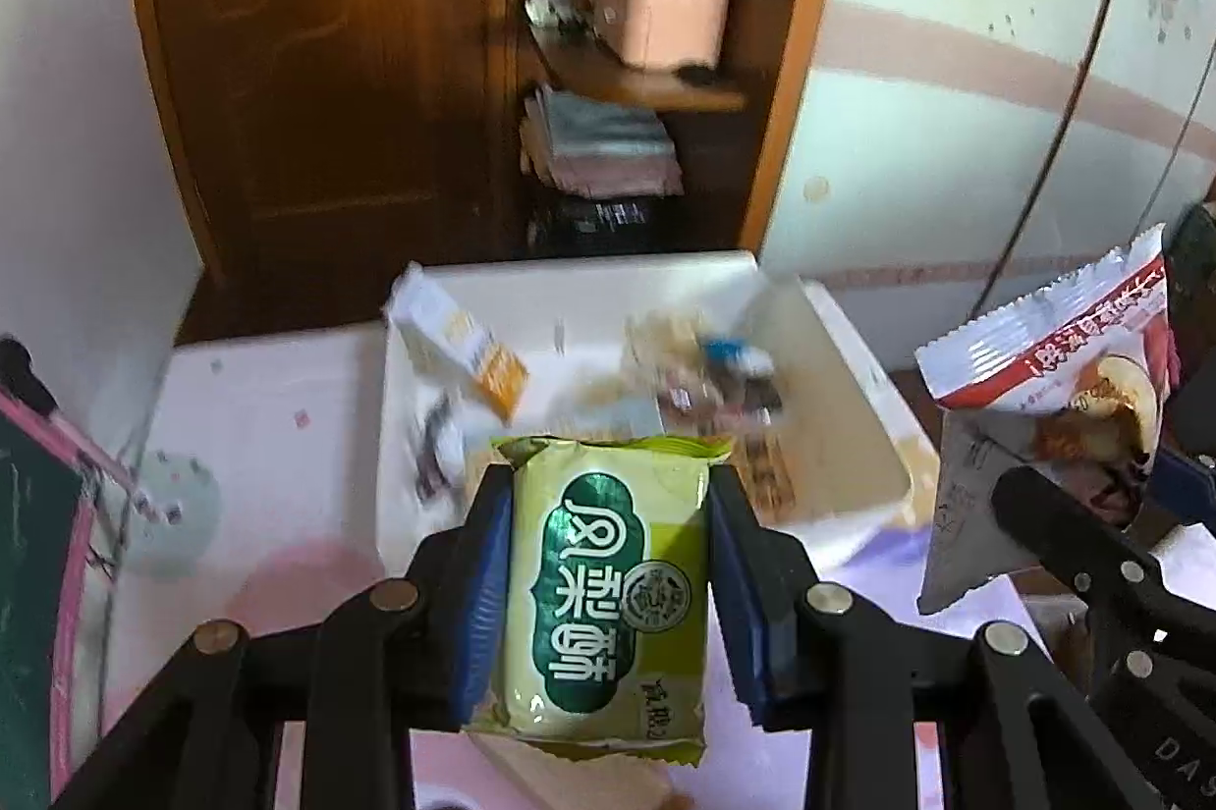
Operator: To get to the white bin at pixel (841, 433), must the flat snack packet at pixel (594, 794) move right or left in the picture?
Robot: right
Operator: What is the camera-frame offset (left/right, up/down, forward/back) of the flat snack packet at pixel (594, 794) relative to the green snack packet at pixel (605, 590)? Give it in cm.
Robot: left: 0.4 cm / down: 20.5 cm / forward: 16.0 cm
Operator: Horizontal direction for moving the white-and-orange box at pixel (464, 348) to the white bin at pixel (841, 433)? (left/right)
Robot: right
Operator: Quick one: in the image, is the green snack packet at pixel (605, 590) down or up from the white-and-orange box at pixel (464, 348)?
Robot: down
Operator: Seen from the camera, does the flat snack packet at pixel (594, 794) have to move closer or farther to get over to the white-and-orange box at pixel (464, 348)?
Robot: farther
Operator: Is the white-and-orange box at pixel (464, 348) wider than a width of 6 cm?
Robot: no
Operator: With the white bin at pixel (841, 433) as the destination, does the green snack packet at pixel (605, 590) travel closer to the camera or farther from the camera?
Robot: farther
